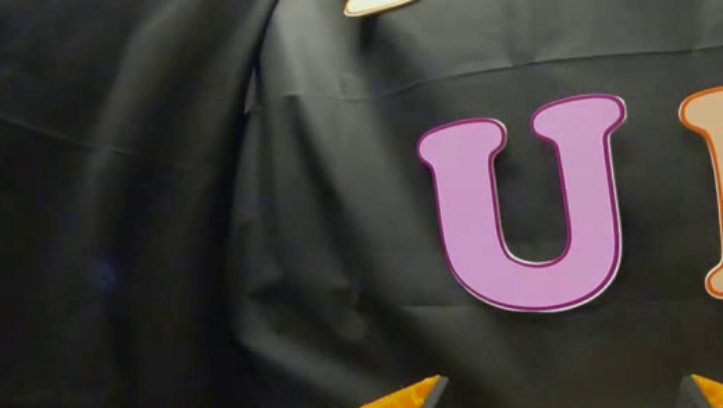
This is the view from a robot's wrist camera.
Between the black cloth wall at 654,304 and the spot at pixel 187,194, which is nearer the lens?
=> black cloth wall at 654,304
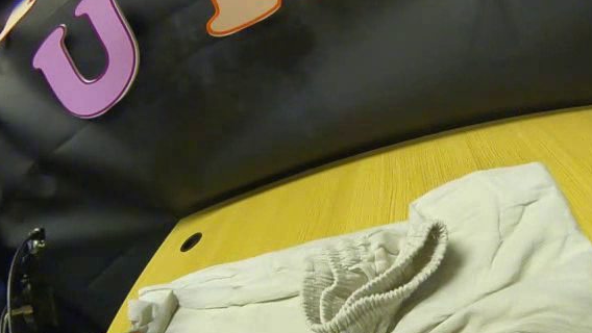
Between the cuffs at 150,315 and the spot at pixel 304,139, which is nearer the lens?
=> cuffs at 150,315
